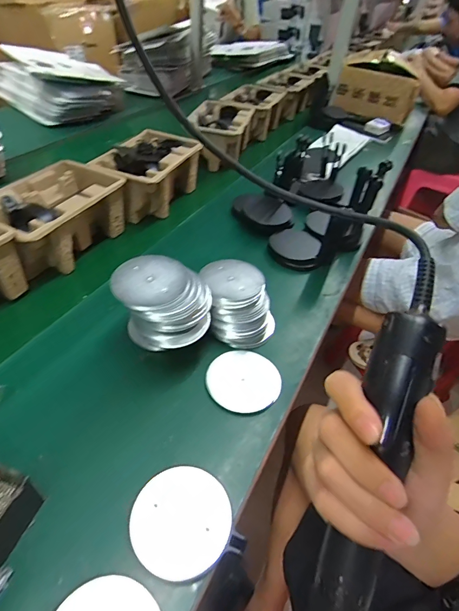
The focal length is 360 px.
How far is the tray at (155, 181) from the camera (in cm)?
77.1
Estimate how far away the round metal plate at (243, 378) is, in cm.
48.1
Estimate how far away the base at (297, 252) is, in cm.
69.2
